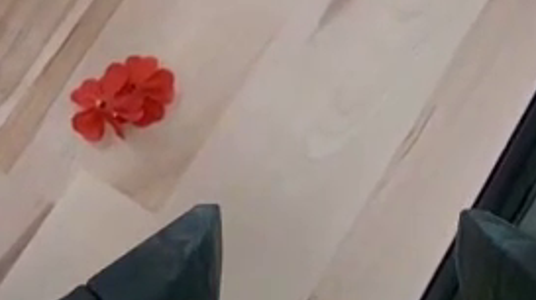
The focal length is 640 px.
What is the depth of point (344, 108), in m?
0.34
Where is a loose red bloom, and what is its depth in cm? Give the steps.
Location: (124, 99)
Opposite edges: (71, 120), (173, 76)
Apparent size = sqrt((173 - 71)**2 + (120 - 76)**2) = 111 px
Actual size ~ 5.5 cm
Distance = focal length * actual size / apparent size = 640 * 5.5 / 111 = 31.7 cm
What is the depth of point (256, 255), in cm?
32.6
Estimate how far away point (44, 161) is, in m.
0.31
